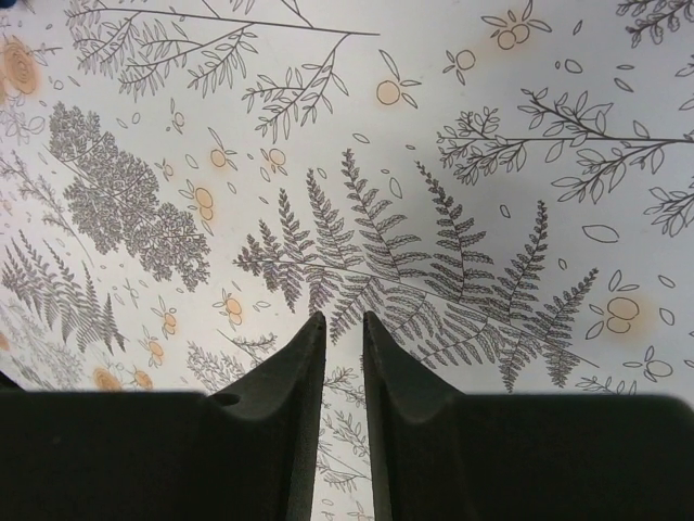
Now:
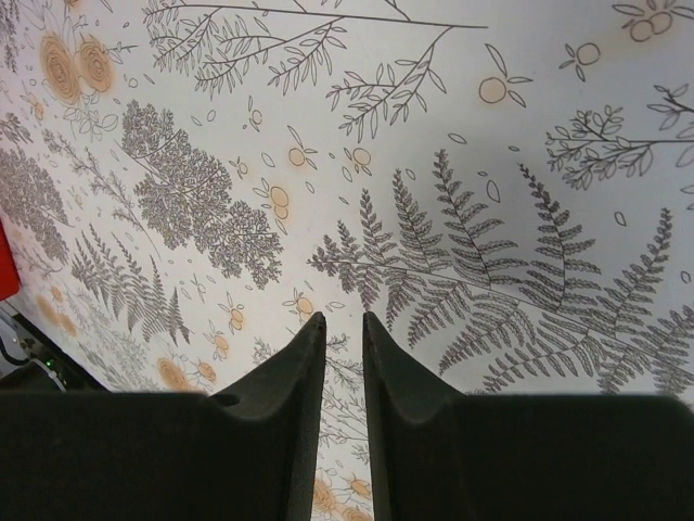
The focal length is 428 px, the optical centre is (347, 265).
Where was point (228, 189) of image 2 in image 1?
[155, 191]
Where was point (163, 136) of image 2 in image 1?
[90, 138]
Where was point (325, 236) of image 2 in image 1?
[249, 235]
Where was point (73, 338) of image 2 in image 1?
[5, 352]
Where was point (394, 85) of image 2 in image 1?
[302, 88]
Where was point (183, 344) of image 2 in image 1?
[119, 352]
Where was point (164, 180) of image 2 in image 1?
[93, 183]
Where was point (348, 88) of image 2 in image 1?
[261, 91]
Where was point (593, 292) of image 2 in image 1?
[488, 281]
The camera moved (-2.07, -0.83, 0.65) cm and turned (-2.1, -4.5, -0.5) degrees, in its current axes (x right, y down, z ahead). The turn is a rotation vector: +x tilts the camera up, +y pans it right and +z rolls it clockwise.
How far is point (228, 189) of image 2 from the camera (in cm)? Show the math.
In image 1: (155, 191)
Lens distortion: small
Without the rotation = (155, 191) rotated by (2.1, 4.5, 0.5) degrees = (194, 176)
Disparity in x = 194 - 228 = -34 px
Pixels from centre = 194 - 347 = -153 px
Depth = (focal length × move right - pixels from centre × move ahead) / disparity = (428 × (-2.07) - (-153) × 0.65) / (-34) = (-885.96 - (-99.45)) / (-34) = -786.51 / (-34) = 23.1 cm
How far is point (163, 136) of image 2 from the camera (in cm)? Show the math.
In image 1: (90, 138)
Lens distortion: small
Without the rotation = (90, 138) rotated by (2.1, 4.5, 0.5) degrees = (132, 124)
Disparity in x = 132 - 163 = -31 px
Pixels from centre = 132 - 347 = -215 px
Depth = (focal length × move right - pixels from centre × move ahead) / disparity = (428 × (-2.07) - (-215) × 0.65) / (-31) = (-885.96 - (-139.75)) / (-31) = -746.21 / (-31) = 24.1 cm
